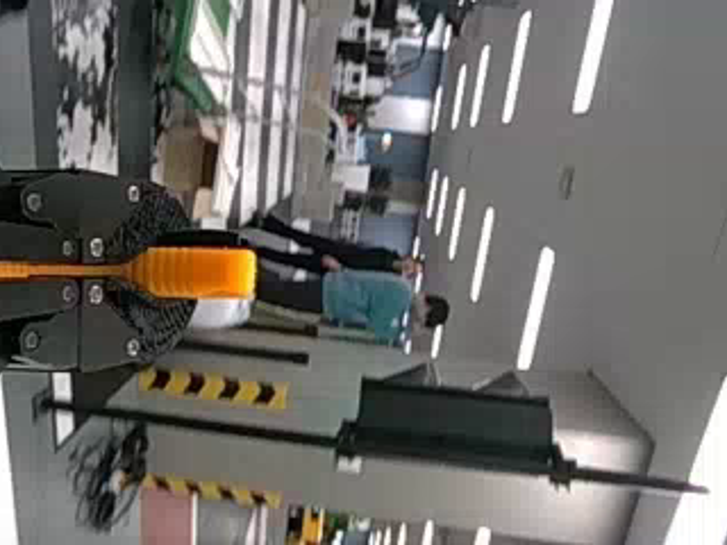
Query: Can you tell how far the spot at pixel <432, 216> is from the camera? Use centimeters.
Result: 1215.0 centimeters
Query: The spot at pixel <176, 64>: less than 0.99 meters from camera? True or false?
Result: false
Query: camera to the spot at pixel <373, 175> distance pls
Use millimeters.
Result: 13167 millimeters
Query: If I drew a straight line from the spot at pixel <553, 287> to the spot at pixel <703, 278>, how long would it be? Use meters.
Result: 1.864 meters
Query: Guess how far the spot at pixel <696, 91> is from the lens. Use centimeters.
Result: 262.7 centimeters
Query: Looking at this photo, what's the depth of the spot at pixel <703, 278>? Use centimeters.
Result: 237.0 centimeters
